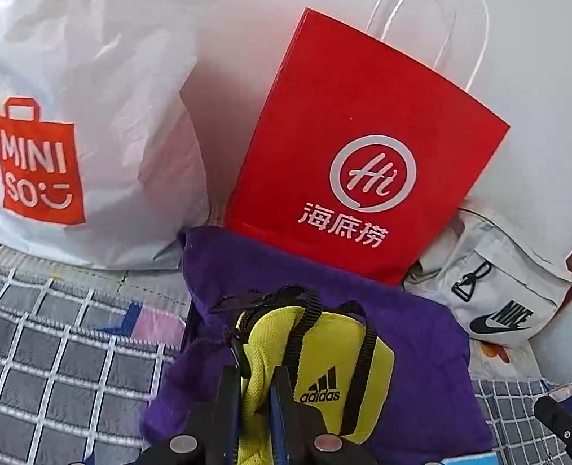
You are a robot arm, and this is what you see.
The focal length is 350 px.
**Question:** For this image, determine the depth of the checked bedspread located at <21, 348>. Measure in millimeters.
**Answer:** 211

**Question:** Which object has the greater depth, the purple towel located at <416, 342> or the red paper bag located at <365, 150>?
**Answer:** purple towel

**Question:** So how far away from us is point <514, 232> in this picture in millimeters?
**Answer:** 392

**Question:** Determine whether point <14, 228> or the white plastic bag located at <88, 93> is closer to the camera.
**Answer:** white plastic bag located at <88, 93>

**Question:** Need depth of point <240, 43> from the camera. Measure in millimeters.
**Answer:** 338

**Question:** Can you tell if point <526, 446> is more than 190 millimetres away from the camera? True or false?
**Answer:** true

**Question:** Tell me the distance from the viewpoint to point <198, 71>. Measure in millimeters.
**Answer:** 353

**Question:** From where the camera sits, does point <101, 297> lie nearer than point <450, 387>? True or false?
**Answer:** true

